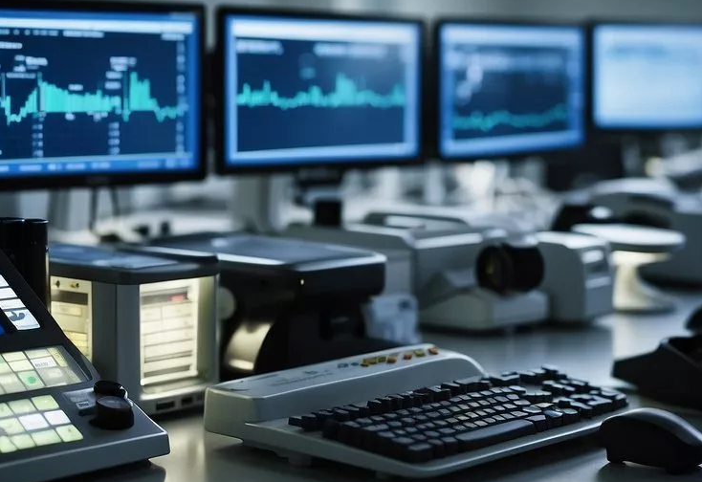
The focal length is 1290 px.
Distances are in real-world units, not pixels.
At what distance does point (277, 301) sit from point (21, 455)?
0.55 metres

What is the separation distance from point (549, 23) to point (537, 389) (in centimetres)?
171

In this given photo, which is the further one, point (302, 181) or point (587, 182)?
point (587, 182)

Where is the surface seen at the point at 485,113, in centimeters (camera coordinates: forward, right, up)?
(289, 30, 29)

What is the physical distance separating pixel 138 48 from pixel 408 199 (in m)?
4.33

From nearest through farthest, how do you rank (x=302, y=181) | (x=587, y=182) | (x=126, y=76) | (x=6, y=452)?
(x=6, y=452) < (x=126, y=76) < (x=302, y=181) < (x=587, y=182)

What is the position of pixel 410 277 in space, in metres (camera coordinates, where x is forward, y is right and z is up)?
(2.13, 0.10, -0.06)

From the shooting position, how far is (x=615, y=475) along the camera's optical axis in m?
1.33

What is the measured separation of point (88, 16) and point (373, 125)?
752 mm

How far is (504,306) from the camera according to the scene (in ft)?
6.99

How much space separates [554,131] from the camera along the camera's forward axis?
319cm

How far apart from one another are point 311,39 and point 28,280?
0.98 metres

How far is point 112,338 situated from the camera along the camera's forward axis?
1469 mm

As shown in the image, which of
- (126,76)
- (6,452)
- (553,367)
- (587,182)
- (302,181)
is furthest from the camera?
(587,182)

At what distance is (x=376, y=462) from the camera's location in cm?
125

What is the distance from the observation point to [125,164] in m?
2.00

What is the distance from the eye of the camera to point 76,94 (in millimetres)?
1886

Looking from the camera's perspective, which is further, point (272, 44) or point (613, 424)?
point (272, 44)

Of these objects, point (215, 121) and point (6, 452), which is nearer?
point (6, 452)

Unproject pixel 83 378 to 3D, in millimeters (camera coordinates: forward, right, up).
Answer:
(1324, -275, -141)

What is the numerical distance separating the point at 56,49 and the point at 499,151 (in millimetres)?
1353

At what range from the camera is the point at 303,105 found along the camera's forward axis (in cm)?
231

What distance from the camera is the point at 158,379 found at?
1.55 meters
